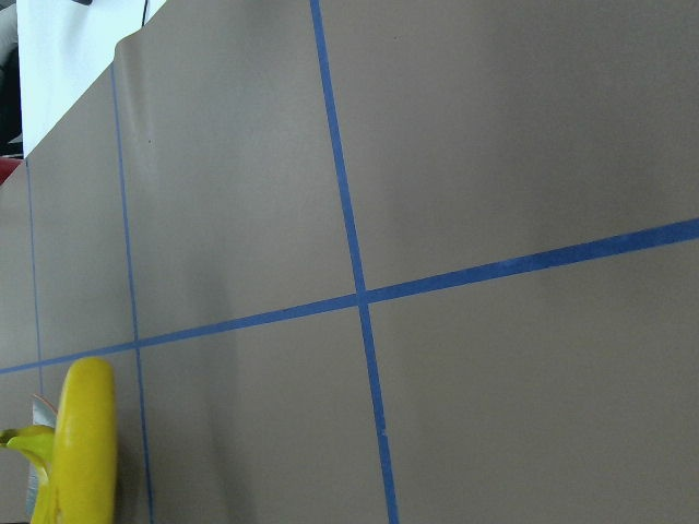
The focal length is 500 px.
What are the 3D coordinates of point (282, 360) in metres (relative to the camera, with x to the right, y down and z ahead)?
(-0.062, 0.093, 0.464)

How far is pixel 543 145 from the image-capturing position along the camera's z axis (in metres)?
0.303

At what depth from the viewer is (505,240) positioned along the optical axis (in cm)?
31.9

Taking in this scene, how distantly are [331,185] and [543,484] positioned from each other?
0.872ft

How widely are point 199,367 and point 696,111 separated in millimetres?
500

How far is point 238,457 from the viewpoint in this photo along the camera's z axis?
0.510 metres

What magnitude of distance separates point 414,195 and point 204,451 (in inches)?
14.90

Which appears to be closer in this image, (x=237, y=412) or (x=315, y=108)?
(x=315, y=108)

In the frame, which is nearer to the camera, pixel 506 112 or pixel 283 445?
pixel 506 112

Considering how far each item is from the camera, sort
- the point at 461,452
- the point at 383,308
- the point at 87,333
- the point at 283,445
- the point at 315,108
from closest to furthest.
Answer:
1. the point at 461,452
2. the point at 383,308
3. the point at 315,108
4. the point at 283,445
5. the point at 87,333

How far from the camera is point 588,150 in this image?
0.936 ft

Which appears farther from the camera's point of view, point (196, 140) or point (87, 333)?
point (87, 333)

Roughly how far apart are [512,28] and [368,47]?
12.0 centimetres

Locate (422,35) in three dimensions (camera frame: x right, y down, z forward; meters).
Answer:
(0.052, -0.161, 0.361)

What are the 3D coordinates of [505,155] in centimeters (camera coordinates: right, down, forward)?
(9.8, -6.6, 31.9)

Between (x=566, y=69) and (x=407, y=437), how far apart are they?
0.266 metres

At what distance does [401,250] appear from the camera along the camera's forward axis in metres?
0.373

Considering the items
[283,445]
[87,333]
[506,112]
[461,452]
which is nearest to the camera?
[506,112]

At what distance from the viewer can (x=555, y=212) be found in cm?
29.8

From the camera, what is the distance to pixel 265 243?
480mm

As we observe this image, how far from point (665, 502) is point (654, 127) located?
0.642 feet

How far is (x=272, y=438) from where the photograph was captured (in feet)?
1.555

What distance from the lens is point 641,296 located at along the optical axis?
0.878ft
